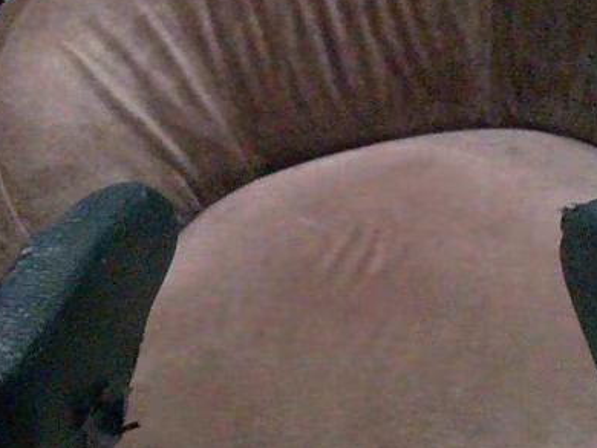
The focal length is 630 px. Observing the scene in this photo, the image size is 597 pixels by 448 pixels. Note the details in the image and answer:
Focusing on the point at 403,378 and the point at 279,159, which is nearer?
the point at 403,378

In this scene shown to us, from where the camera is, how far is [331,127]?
0.772 meters

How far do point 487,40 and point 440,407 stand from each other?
0.426 m

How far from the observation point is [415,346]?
0.479 m

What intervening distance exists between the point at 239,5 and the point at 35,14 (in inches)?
8.96

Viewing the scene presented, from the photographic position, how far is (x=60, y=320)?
6.5 centimetres

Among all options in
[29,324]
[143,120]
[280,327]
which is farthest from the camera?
[143,120]

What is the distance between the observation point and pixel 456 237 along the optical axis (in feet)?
1.842

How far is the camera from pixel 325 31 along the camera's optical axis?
723 millimetres

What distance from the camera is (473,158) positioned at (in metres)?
0.679

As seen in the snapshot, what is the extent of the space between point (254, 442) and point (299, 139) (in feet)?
1.360

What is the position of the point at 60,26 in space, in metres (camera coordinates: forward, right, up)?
(0.681, -0.264, 0.219)

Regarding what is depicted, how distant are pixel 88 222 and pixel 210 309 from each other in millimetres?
512

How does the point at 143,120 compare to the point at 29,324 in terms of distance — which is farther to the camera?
the point at 143,120

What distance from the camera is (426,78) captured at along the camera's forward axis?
724 millimetres

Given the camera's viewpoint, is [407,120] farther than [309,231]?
Yes

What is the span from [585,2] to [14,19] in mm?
600

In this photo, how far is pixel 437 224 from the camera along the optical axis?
1.925 ft

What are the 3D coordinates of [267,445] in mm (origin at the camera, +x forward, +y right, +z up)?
(463, -22, -159)

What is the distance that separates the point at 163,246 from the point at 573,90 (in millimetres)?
629

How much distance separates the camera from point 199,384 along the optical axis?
0.519 m

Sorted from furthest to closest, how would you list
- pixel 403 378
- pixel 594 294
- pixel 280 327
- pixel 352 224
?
pixel 352 224 > pixel 280 327 > pixel 403 378 > pixel 594 294

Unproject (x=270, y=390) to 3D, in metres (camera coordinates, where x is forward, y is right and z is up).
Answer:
(0.491, -0.021, -0.127)
